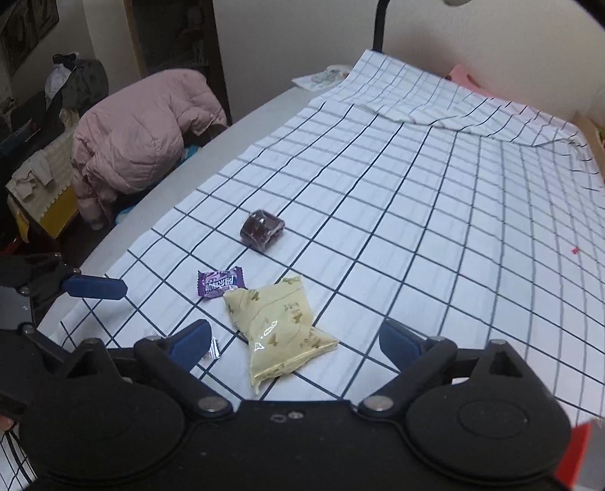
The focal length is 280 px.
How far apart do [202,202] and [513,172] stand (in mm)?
483

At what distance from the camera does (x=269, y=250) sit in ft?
0.89

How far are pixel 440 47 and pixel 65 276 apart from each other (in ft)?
3.14

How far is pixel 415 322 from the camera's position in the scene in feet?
0.71

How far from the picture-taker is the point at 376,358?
0.659 ft

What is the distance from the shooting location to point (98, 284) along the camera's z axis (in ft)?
0.61

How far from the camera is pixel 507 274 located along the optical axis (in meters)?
0.24

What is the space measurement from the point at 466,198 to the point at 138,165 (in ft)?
2.57

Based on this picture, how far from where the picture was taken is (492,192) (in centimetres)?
31.8

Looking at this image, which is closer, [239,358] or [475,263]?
[239,358]

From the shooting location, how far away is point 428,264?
0.827 feet

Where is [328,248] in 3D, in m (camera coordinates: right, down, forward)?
(0.029, -0.008, 0.270)

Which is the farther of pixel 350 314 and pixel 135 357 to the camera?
pixel 350 314

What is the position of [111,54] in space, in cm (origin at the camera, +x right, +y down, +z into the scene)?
(-119.9, -131.1, 115.1)

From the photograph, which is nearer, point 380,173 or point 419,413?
point 419,413

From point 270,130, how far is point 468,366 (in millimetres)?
443

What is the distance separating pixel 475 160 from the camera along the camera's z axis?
1.203 ft

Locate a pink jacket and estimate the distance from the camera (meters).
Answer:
(144,132), 0.669 meters
